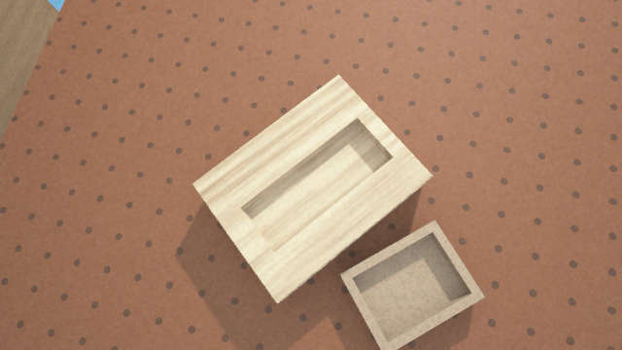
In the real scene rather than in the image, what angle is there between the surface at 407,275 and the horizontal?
0°

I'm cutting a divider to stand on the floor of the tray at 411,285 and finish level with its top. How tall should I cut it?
1.1 cm

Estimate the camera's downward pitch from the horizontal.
75°

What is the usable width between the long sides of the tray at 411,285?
4.5 cm

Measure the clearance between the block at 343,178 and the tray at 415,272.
1.1 cm

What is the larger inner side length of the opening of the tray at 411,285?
6.3 cm

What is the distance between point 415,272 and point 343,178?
8.2 cm

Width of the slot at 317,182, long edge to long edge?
3.8 cm

